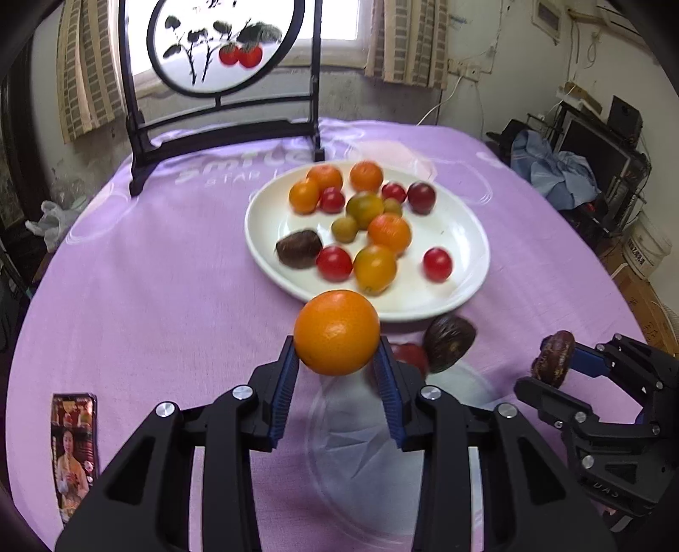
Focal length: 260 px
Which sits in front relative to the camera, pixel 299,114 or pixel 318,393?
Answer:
Pixel 318,393
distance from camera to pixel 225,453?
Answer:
0.052 meters
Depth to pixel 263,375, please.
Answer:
0.090 meters
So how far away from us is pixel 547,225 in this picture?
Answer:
0.334 meters
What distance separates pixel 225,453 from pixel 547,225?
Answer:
0.505 meters
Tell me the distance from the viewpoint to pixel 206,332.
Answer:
0.197 meters
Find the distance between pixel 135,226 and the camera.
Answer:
0.278 meters
